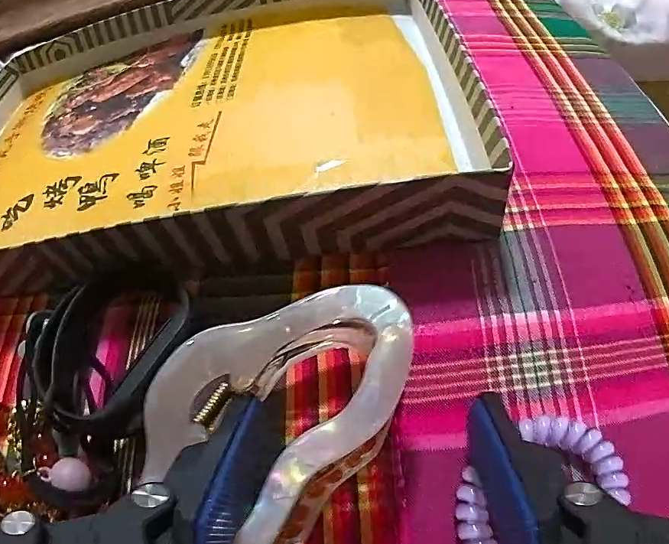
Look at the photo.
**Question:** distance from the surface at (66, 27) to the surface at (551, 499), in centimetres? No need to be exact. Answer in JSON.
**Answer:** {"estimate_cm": 71}

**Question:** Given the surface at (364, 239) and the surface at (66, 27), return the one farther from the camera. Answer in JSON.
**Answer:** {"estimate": "surface at (66, 27)"}

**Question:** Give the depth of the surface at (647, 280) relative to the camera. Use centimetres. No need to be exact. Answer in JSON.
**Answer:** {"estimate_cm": 15}

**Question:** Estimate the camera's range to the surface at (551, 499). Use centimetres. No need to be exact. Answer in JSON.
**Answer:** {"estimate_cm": 7}

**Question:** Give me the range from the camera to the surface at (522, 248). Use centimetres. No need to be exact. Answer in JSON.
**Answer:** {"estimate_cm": 16}

